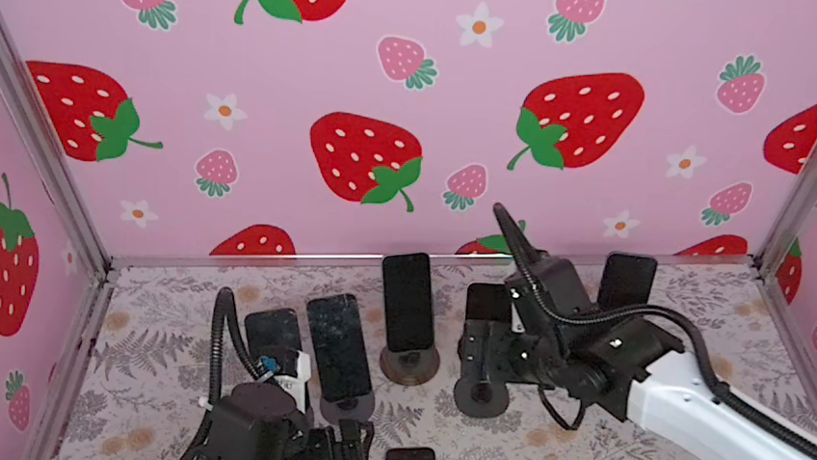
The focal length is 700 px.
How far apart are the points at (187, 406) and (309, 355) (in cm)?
21.8
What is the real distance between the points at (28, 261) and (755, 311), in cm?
116.2
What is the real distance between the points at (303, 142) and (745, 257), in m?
0.816
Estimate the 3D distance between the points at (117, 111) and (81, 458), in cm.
50.9
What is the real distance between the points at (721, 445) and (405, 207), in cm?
76.1
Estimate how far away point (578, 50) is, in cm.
97.9
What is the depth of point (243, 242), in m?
1.260
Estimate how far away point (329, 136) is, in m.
1.078
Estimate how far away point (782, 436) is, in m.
0.510
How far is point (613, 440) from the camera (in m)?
1.012
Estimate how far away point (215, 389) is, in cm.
57.8
